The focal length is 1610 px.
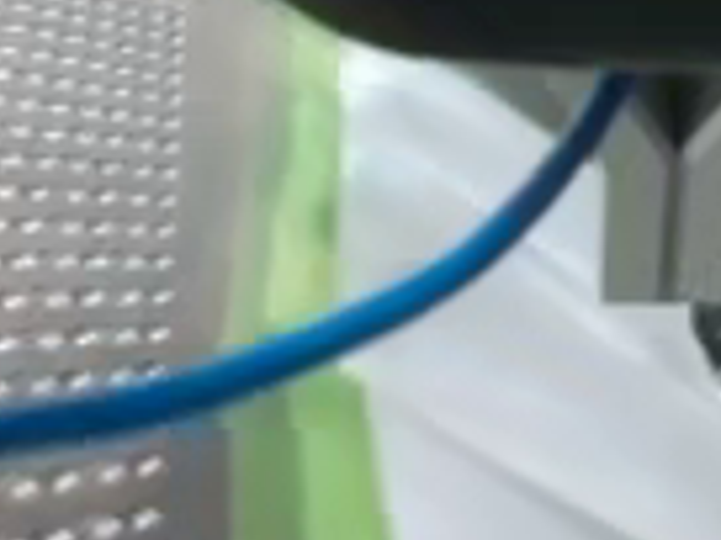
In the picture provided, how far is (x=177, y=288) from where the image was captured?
47.2cm

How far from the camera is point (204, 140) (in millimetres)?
574

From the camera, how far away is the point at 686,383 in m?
0.79

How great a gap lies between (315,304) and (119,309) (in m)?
0.10

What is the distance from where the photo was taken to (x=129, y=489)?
382 millimetres

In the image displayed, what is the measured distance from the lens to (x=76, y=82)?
0.55 meters

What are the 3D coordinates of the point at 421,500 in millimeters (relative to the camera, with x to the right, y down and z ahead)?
(18, 66, 465)

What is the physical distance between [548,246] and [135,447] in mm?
411

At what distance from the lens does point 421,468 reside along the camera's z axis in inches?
18.94

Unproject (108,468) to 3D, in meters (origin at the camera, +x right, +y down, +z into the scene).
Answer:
(-0.057, 0.046, 0.384)

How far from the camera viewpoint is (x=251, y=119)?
2.026 feet

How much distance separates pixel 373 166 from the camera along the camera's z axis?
669 millimetres

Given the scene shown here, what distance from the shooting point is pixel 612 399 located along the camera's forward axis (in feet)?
2.18

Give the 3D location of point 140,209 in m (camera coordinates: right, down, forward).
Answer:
(-0.066, -0.019, 0.499)
